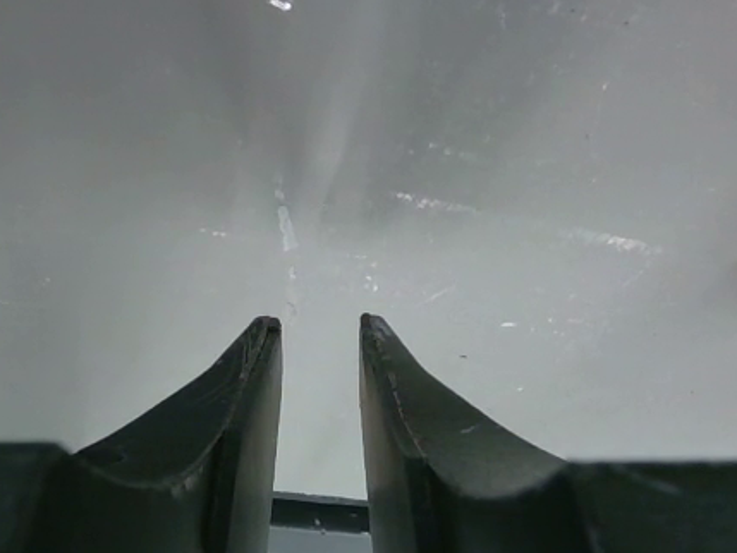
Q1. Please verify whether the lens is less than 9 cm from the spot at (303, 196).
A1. No

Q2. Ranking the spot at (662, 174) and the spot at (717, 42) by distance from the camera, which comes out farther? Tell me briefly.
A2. I think the spot at (662, 174).

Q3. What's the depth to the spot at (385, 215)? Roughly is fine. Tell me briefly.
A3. Depth: 16 cm.

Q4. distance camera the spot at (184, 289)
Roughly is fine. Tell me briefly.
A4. 18 cm or so.

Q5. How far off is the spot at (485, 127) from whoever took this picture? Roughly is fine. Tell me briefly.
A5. It's 14 cm away.

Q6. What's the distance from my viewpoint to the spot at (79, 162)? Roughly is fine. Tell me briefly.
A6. The camera is 15 cm from the spot at (79, 162).

